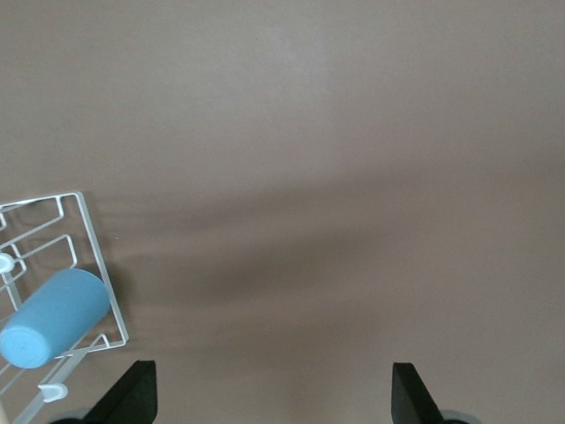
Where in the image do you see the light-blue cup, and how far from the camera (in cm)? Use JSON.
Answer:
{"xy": [55, 316], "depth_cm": 45.0}

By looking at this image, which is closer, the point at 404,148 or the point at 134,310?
the point at 404,148

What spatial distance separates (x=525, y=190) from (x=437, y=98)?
0.185 meters

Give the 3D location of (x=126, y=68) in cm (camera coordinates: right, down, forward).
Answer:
(-19.4, -17.8, 50.5)

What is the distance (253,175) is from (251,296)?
176mm

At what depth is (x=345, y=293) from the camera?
22.74 inches

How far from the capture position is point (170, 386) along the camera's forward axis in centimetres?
61.1

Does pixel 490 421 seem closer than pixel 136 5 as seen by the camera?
No

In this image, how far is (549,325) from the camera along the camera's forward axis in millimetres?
594

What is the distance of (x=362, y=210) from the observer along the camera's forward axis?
0.549 metres

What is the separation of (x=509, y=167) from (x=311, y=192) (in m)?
0.278

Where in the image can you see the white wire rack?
(93, 246)

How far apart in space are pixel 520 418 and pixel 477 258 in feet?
0.995

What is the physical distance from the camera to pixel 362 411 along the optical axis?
0.625 metres

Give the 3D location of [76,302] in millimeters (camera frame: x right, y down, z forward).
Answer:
(-246, 108, 486)

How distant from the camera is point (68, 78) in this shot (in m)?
0.507

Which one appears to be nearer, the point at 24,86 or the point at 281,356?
the point at 24,86

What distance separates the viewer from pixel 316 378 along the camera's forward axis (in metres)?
0.610

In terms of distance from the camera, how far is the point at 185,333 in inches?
23.24
